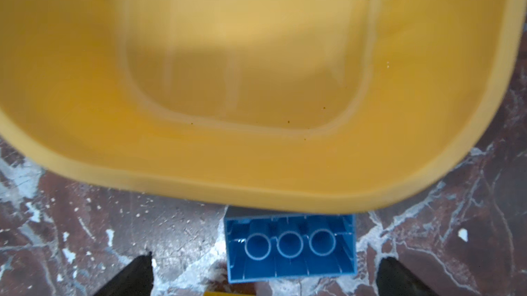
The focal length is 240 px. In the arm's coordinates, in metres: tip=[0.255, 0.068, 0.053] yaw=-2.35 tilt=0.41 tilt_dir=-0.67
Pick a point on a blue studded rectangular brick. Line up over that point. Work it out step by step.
Blue studded rectangular brick: pixel (278, 245)
Going straight down, the gripper lands at: (262, 225)
Gap right in the picture ≈ 0.009 m
Gap up in the picture ≈ -0.009 m
Picture right, in the arm's axes = (cos(yaw), sin(yaw)) = (cos(-2.35), sin(-2.35)) = (-0.703, -0.711)
Picture up, in the arm's axes = (-sin(yaw), cos(yaw)) = (0.711, -0.703)
Move = gap right × picture right + gap up × picture up = 0.009 × (-0.703, -0.711) + (-0.009) × (0.711, -0.703) = (-0.013, 0.000) m
New position = tip + move = (0.255, 0.068) + (-0.013, 0.000) = (0.242, 0.068) m
Distance to move = √((-0.013)² + 0.000²) = 0.013 m
Lined up before moving (within 0.02 m)? 0.013 < 0.02, so yes
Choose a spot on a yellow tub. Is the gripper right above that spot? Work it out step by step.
Yellow tub: pixel (281, 65)
Going straight down, the gripper lands at: (262, 225)
Gap right in the picture ≈ 0.010 m
Gap up in the picture ≈ 0.082 m
Picture right, in the arm's axes = (cos(yaw), sin(yaw)) = (cos(-2.35), sin(-2.35)) = (-0.703, -0.711)
Picture up, in the arm's axes = (-sin(yaw), cos(yaw)) = (0.711, -0.703)
Move = gap right × picture right + gap up × picture up = 0.010 × (-0.703, -0.711) + 0.082 × (0.711, -0.703) = (0.051, -0.065) m
New position = tip + move = (0.255, 0.068) + (0.051, -0.065) = (0.306, 0.003) m
Distance to move = √(0.051² + (-0.065)²) = 0.083 m
Lined up (within 0.02 m)? 0.083 ≥ 0.02, so no
